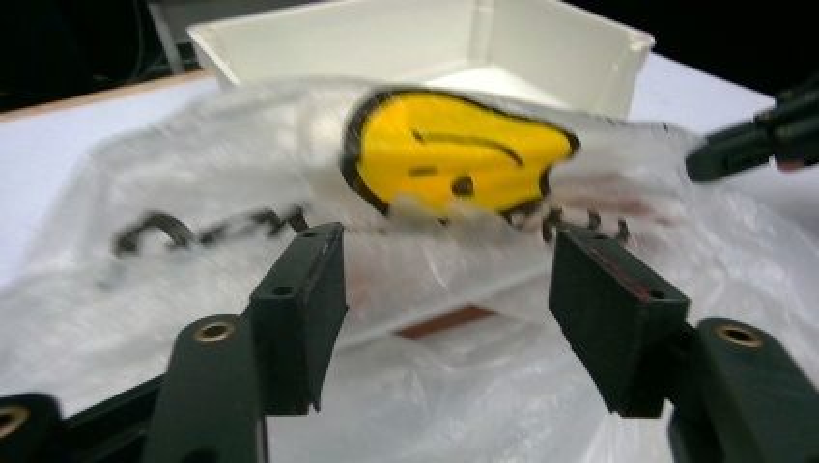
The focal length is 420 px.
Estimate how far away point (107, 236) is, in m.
0.25
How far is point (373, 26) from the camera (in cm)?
37.8
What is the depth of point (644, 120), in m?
0.39
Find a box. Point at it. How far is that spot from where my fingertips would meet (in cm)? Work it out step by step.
Where the fingertips would meet: pixel (445, 259), depth ≈ 11.4 cm
Box: pixel (534, 51), depth ≈ 40.3 cm
Forward = object depth − fingertip depth = 40.3 − 11.4 = 28.9 cm
Right of the fingertips ≈ 11.0 cm
Down from the fingertips ≈ -18.2 cm
Distance = √(forward² + right² + down²) = √(28.9² + 11.0² + (-18.2)²) = 35.9 cm
